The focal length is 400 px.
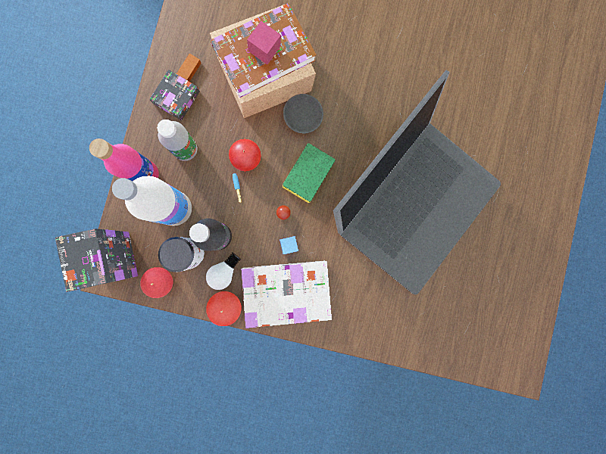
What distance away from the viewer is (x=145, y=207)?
2.141ft

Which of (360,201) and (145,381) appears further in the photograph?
(145,381)

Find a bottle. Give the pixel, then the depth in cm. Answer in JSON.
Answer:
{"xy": [153, 200], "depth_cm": 65.5}

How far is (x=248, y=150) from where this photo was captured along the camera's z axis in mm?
833

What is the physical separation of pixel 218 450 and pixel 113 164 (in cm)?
136.3

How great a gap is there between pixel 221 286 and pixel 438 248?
481mm

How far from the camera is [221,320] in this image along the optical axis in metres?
0.812

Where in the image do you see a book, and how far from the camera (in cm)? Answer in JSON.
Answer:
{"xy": [251, 66], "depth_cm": 78.3}

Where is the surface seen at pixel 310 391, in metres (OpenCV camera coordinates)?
(0.030, 0.676, 1.658)

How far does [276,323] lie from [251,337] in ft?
2.802

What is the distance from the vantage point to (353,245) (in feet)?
2.936

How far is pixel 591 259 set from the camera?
1777 mm

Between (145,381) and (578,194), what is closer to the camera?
(578,194)

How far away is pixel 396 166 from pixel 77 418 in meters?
1.562

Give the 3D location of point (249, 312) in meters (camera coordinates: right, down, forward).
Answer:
(-0.112, 0.178, 0.846)

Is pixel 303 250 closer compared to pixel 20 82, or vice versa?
pixel 303 250

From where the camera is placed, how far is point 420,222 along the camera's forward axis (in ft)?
2.961

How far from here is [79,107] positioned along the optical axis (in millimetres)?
1642

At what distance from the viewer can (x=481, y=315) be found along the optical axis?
3.007ft

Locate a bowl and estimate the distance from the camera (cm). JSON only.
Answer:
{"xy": [303, 113], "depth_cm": 90.3}
